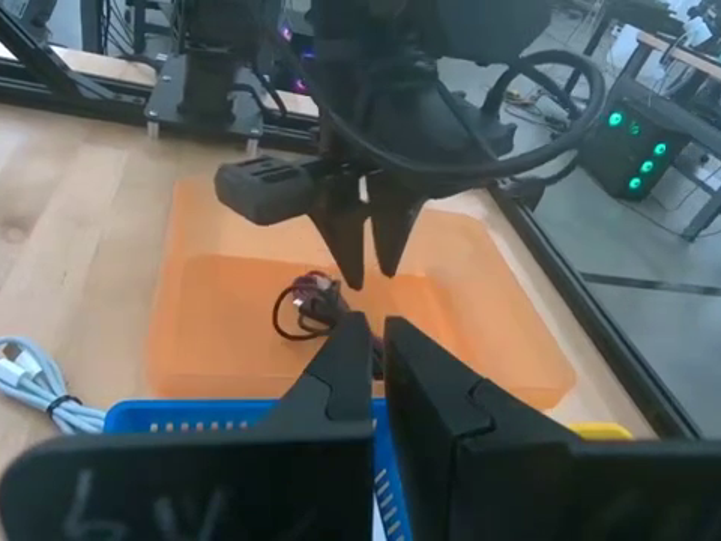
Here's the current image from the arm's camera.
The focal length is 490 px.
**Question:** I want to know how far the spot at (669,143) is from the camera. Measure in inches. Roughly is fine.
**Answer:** 124

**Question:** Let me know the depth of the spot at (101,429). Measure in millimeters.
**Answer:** 248

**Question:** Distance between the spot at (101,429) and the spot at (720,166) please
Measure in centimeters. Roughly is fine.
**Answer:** 398

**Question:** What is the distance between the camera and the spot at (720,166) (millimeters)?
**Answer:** 3259

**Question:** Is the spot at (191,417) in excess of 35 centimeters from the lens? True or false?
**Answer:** False

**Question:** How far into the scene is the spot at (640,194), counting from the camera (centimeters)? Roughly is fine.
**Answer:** 337

